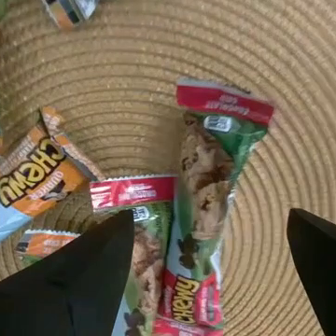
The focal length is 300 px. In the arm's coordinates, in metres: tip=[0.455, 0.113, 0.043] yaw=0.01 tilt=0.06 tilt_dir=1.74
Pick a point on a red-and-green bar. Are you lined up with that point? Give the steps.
Red-and-green bar: at (208, 177)
Where the gripper would land: (207, 192)
Error right in the image ≈ 0.001 m
Error up in the image ≈ 0.006 m
Image right, in the arm's axes = (cos(yaw), sin(yaw)) = (cos(0.01), sin(0.01)) = (1.000, 0.010)
Image up, in the arm's axes = (-sin(yaw), cos(yaw)) = (-0.010, 1.000)
Move = error right × image right + error up × image up = 0.001 × (1.000, 0.010) + 0.006 × (-0.010, 1.000) = (0.001, 0.006) m
Target = tip + move = (0.455, 0.113) + (0.001, 0.006) = (0.456, 0.119) m
Distance to move = √(0.001² + 0.006²) = 0.006 m
Lined up (within 0.02 m)? 0.006 < 0.02, so yes
